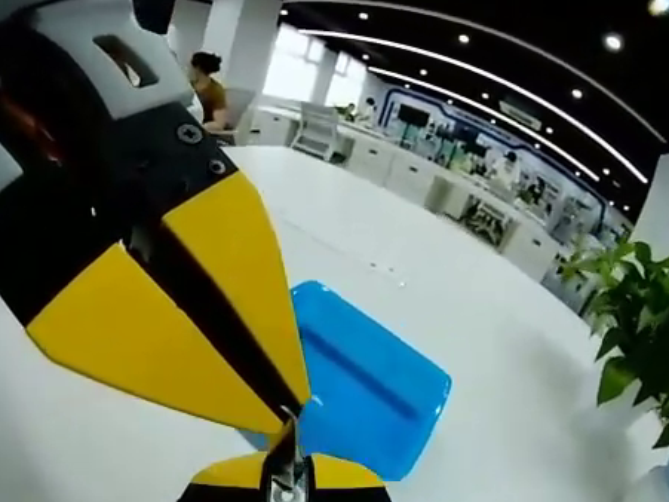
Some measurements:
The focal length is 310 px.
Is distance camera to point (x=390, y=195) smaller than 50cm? no
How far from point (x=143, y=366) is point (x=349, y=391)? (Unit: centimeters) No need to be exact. roughly 26cm
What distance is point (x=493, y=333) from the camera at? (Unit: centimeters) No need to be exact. roughly 46cm
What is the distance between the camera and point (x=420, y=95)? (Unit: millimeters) roughly 5393mm
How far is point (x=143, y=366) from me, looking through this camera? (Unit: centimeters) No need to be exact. roughly 4cm
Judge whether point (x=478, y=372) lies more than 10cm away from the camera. yes
